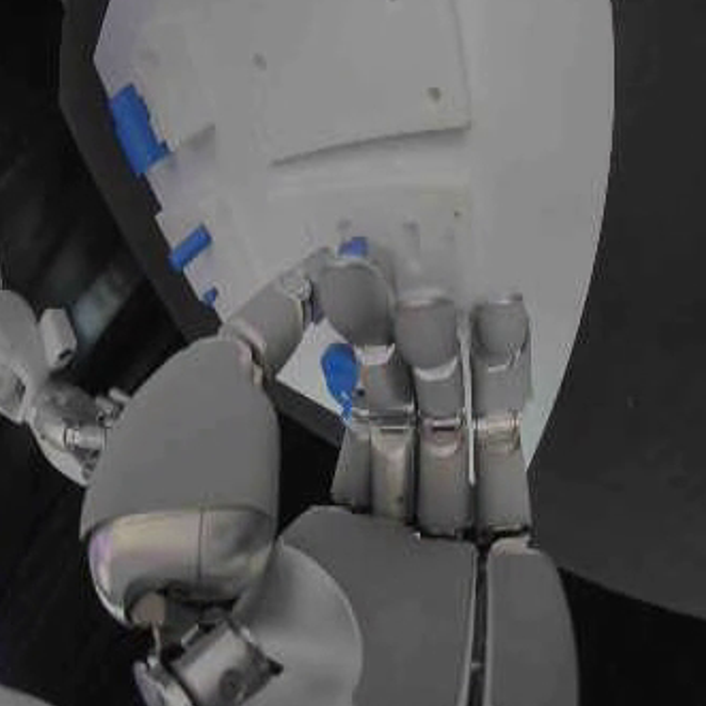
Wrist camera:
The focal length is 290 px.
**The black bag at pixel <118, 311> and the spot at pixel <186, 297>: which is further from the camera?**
No black bag visible

**Give me the direct distance from the board at pixel <425, 26> to the spot at pixel <299, 150>. In millimeters, please. Digits only.**
78

**Please tell me the depth of the spot at pixel <346, 363> as seen from the camera. In millimeters, please. Digits only.**
217

